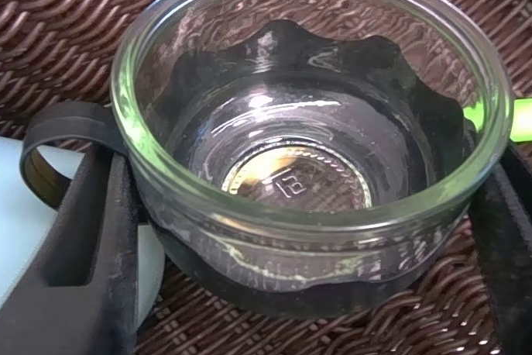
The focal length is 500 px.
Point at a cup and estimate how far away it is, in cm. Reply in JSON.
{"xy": [303, 70], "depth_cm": 11.7}
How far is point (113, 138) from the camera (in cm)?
9.3
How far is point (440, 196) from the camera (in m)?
0.078
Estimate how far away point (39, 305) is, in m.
0.064
